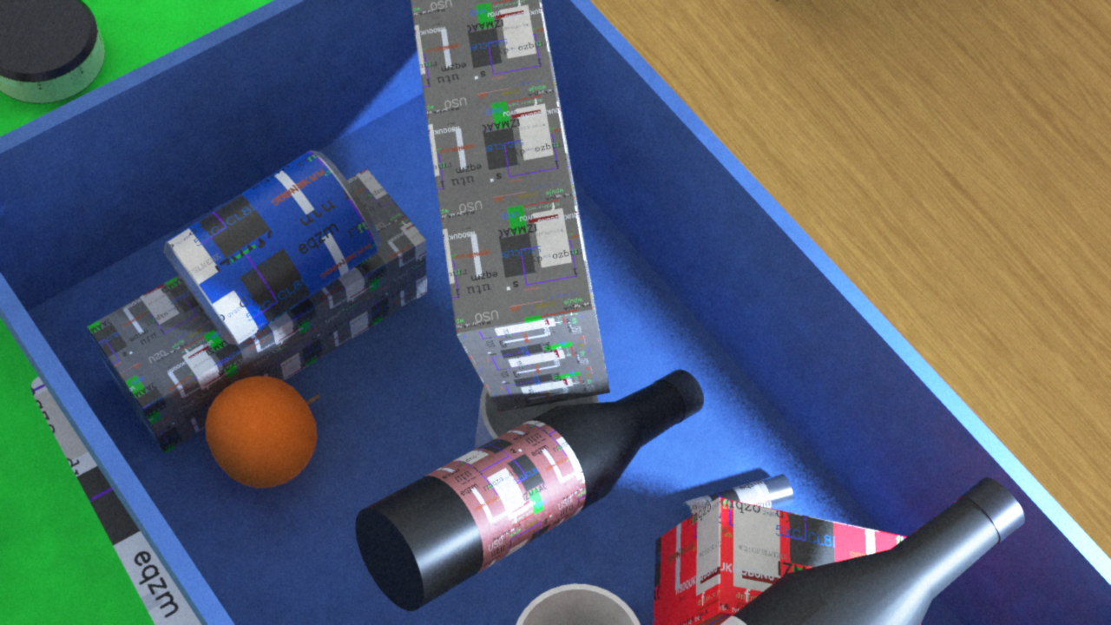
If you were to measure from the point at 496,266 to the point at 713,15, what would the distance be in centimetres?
143.5

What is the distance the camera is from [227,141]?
893mm

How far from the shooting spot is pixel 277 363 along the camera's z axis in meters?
0.86

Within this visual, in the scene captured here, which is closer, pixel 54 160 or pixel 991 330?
pixel 54 160

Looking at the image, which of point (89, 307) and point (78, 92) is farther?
point (78, 92)

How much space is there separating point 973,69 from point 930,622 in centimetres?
134.9

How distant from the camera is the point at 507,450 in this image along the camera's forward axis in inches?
28.82

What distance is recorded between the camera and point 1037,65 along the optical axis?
203.3 centimetres

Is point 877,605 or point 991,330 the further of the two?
point 991,330

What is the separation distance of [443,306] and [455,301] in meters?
0.26

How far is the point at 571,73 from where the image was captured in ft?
2.96

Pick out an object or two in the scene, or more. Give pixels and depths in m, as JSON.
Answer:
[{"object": "box", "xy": [508, 201], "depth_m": 0.682}]

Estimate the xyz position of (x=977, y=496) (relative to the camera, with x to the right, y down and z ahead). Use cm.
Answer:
(21.6, 9.4, 68.0)

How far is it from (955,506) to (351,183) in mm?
437

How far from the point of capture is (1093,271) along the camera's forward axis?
6.148ft

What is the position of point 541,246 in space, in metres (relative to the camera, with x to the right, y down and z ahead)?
(-0.007, -0.034, 0.673)

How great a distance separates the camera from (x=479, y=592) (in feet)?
2.76

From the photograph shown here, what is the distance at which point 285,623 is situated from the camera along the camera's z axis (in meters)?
0.82
